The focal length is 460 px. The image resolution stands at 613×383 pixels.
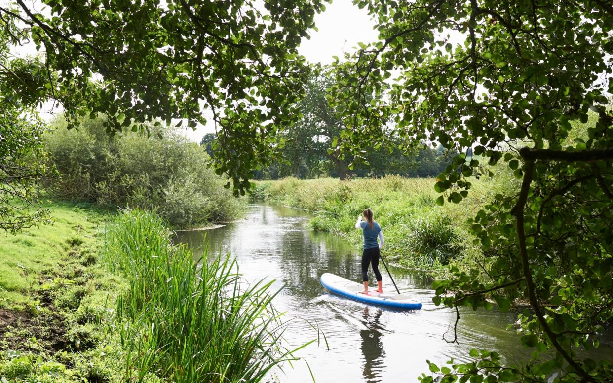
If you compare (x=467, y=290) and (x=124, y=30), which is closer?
(x=467, y=290)

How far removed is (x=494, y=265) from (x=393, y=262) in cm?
1083

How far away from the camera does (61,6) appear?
347 cm

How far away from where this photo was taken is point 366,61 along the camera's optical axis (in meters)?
4.09

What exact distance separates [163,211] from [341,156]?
16.3 meters

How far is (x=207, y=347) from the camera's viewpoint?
14.1 feet

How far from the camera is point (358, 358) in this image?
634 centimetres

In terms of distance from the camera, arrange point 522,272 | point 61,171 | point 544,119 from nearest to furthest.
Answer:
point 544,119 < point 522,272 < point 61,171

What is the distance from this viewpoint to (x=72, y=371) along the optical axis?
164 inches

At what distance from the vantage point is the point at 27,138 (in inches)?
228

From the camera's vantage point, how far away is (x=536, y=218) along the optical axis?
2129 mm

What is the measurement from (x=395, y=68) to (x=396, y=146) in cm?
76

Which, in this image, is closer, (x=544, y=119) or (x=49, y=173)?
(x=544, y=119)

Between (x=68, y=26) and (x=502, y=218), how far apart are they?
3943 millimetres

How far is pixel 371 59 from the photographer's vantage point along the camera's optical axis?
13.5 feet

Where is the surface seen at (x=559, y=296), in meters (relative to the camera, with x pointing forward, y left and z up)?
(1.80, -0.99, -0.41)

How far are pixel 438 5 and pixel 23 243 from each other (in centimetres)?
862

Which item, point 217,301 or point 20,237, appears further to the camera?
point 20,237

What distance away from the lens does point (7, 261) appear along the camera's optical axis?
283 inches

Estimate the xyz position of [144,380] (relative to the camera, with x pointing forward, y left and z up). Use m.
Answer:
(4.09, 1.44, -1.68)

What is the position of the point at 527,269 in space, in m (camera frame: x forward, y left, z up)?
(1.37, -0.66, -0.23)

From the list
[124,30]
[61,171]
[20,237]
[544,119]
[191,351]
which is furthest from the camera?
[61,171]

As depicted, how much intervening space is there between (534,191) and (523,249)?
24.9 inches
